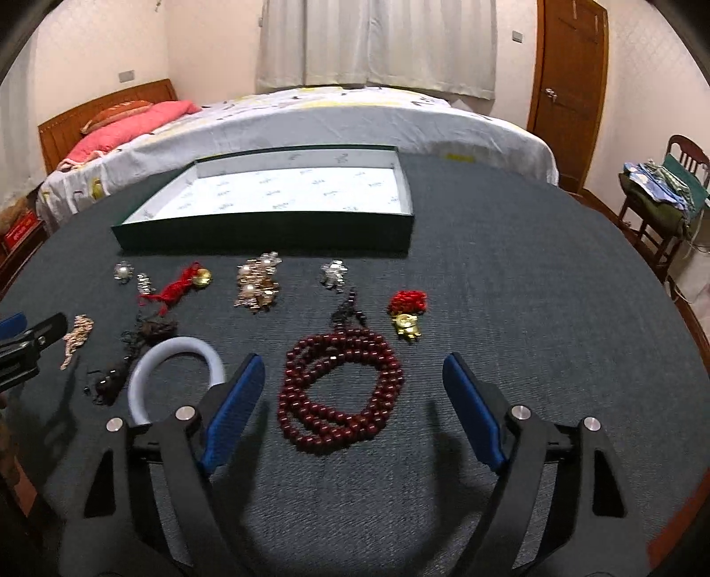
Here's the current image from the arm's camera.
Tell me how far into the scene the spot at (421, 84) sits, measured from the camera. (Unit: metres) 1.406 m from the camera.
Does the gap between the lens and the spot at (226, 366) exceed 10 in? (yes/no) No.
